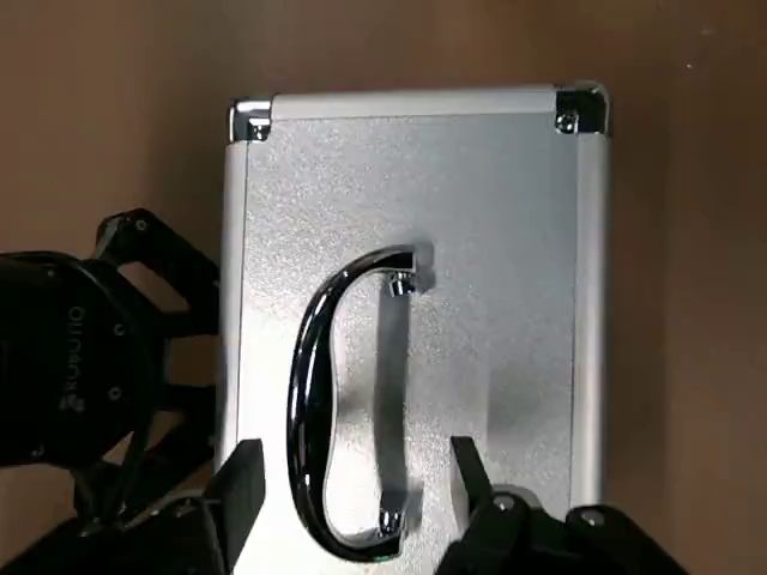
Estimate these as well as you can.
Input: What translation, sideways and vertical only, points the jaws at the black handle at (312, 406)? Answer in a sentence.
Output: I'd say 17 millimeters to the left and 13 millimeters up.
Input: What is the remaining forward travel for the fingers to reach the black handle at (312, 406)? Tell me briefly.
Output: 8 millimeters from the fingertips.
